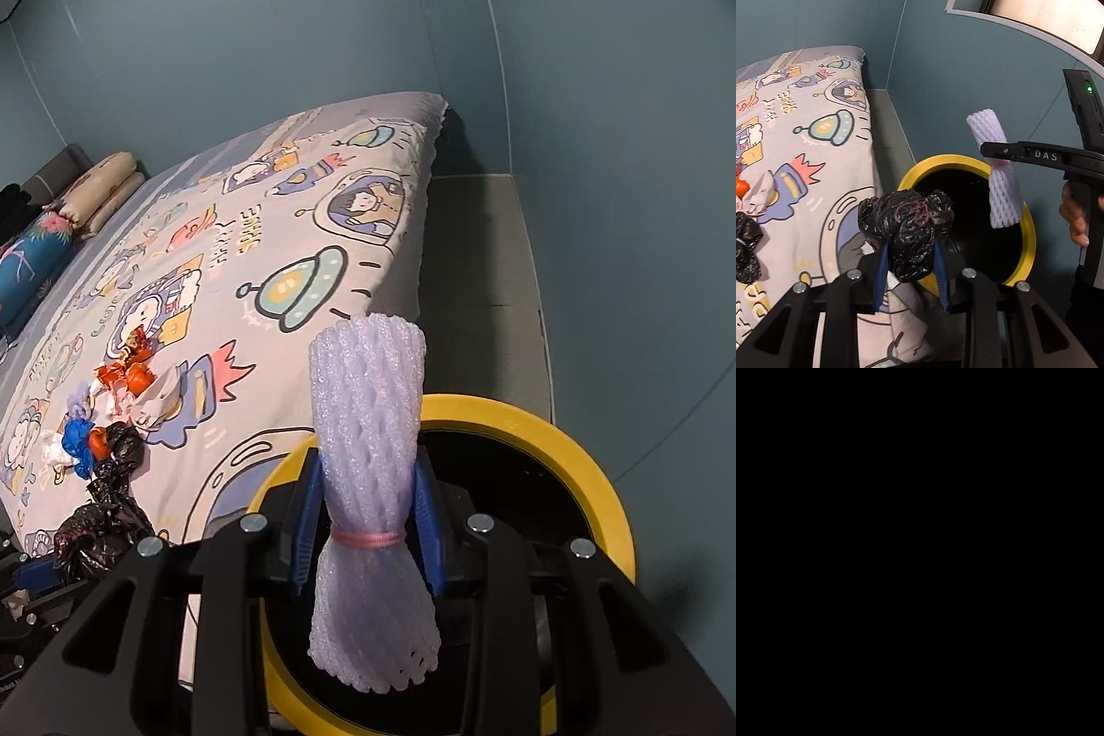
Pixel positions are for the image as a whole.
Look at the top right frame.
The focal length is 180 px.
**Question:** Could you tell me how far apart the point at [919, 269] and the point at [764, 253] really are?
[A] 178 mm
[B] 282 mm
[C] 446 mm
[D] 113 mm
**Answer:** B

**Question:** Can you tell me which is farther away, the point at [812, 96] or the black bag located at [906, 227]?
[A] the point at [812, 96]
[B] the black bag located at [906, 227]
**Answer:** A

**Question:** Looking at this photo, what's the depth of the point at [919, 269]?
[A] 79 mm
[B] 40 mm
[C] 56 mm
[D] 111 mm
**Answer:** D

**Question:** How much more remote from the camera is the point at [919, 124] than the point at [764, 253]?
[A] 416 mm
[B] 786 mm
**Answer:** B

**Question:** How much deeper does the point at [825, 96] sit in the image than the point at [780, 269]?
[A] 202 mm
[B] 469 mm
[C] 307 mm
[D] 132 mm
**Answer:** C

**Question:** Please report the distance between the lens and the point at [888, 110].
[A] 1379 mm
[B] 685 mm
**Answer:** A

